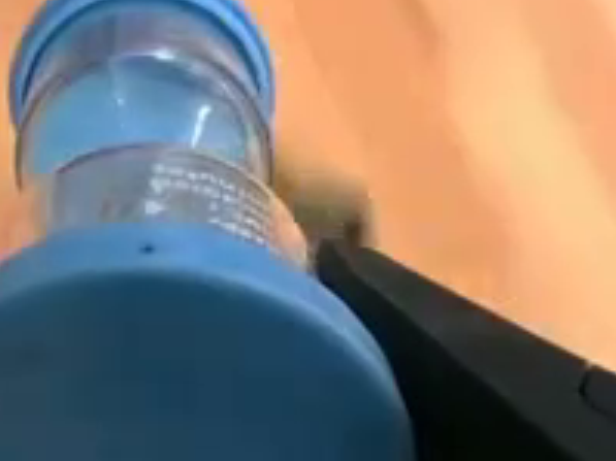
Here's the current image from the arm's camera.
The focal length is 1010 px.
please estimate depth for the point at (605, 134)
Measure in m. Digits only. 0.468
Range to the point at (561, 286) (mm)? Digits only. 446
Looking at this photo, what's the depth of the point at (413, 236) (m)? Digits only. 0.435
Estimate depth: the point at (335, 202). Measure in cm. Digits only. 42.4
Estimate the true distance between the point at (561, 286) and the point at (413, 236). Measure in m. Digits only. 0.061
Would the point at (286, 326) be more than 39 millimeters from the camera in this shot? Yes.
